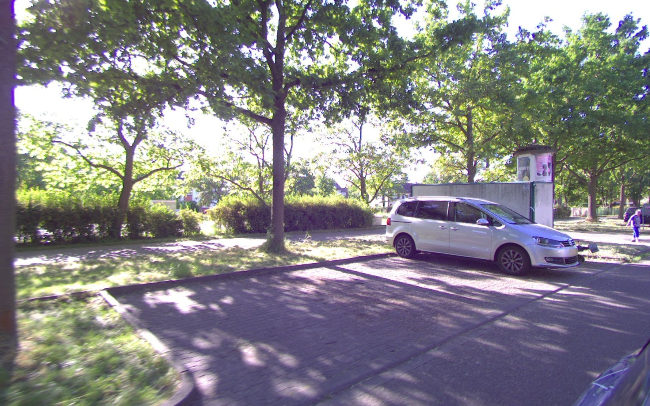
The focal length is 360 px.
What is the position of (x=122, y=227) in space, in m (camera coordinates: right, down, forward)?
(-9.14, 1.05, 16.06)

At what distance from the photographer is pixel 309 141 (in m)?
23.7

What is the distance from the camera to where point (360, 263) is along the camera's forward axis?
9.26 m

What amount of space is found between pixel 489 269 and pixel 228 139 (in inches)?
646

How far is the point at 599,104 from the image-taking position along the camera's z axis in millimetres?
25148

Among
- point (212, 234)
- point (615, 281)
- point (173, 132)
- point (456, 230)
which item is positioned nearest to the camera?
point (615, 281)

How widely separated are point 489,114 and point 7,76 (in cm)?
2209

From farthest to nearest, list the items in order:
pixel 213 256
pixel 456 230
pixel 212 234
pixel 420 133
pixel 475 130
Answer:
pixel 475 130, pixel 420 133, pixel 212 234, pixel 213 256, pixel 456 230

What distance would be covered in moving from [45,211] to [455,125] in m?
19.5

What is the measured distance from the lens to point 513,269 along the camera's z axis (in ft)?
27.1

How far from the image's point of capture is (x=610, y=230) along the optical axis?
75.0ft

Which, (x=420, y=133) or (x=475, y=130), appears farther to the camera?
(x=475, y=130)

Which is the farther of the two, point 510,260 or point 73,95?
point 510,260

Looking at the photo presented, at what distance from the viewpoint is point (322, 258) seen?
9237 mm

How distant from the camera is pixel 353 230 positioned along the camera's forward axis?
2139 cm

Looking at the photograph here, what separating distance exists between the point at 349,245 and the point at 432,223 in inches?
117

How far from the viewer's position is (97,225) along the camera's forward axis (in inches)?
588

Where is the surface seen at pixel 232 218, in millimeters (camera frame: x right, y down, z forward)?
(-4667, 727, 18169)

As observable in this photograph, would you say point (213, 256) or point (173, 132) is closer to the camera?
point (213, 256)

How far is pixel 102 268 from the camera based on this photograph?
794 cm

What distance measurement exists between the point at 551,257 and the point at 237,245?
8.92 metres

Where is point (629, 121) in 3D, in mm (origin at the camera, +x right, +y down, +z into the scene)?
(17229, -4455, 21134)

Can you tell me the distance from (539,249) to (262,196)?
184 feet
